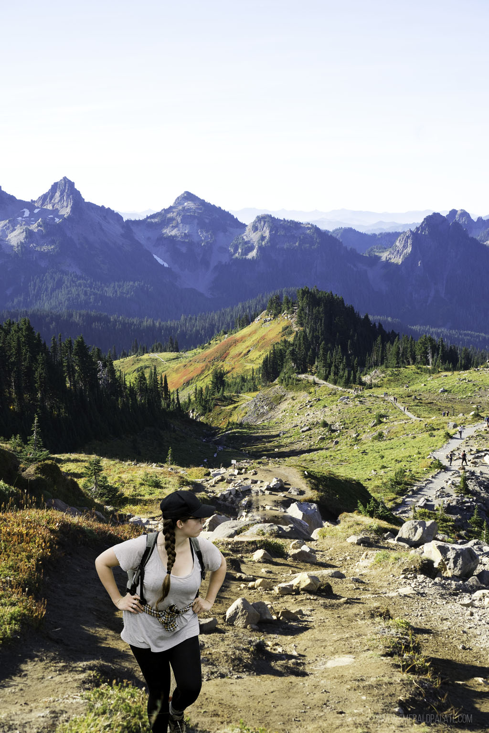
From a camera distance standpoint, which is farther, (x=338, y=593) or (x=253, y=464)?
(x=253, y=464)

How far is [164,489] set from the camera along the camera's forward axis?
116ft

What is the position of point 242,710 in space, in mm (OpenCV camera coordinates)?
(-35, 5670, 7906)

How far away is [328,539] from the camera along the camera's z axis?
24375mm

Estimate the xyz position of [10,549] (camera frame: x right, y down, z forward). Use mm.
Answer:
(-5725, 4485, 11766)

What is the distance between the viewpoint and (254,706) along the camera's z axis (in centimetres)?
811

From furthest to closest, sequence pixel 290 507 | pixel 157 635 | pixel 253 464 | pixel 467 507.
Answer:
pixel 253 464
pixel 467 507
pixel 290 507
pixel 157 635

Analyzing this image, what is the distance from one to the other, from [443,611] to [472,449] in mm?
45277

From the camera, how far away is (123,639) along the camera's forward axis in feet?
20.3

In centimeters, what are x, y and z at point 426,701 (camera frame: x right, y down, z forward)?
(318, 588, 841)

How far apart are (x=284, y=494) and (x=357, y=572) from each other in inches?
588

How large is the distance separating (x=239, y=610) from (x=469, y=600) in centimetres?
756

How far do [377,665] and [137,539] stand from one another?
20.9ft

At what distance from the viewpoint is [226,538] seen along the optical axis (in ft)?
72.2

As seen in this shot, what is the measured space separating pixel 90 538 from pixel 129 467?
2947cm

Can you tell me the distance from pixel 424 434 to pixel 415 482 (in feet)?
73.3

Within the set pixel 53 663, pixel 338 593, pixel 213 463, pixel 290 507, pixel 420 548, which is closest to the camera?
pixel 53 663

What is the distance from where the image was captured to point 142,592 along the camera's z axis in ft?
20.4

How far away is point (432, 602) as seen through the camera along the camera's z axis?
575 inches

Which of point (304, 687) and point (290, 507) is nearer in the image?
point (304, 687)

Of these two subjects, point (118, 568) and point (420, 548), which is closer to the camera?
point (118, 568)

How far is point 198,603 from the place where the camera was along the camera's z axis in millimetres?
6355

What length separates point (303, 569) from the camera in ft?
60.7
